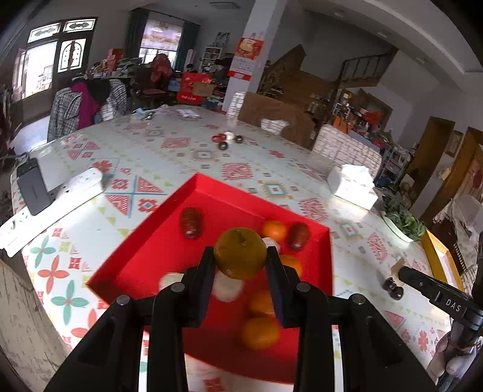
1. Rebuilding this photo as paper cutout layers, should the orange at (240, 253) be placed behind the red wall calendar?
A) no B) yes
A)
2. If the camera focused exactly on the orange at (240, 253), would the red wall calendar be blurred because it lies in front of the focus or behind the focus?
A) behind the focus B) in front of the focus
A)
